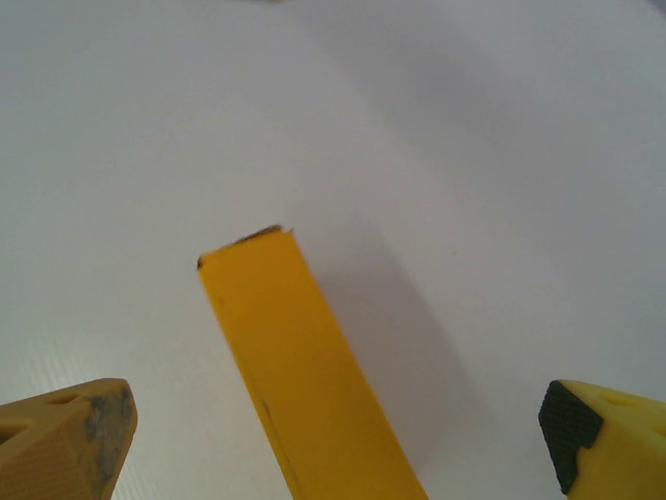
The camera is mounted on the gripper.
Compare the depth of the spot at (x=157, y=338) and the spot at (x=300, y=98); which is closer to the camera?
the spot at (x=157, y=338)
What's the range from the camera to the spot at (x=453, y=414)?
10.2in
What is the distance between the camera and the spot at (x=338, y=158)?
12.6in
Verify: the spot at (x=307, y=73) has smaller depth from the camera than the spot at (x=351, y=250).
no
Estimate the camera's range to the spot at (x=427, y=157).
12.8in
